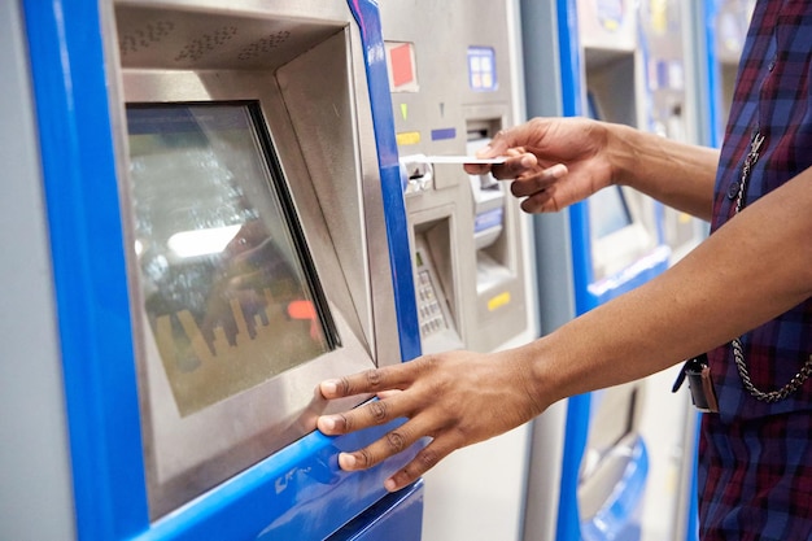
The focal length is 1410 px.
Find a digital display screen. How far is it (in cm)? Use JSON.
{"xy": [221, 251], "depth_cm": 130.1}
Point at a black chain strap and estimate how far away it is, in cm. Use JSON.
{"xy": [738, 343], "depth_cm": 144.4}
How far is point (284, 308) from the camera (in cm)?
135.6
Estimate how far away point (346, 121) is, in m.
1.390
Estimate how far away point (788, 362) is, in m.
1.406
